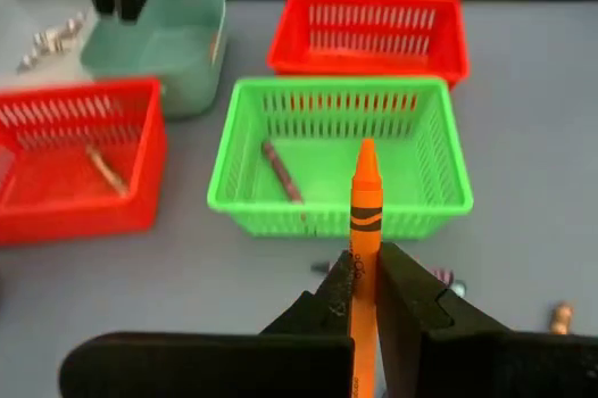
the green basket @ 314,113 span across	149 mm
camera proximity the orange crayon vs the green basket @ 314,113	the orange crayon
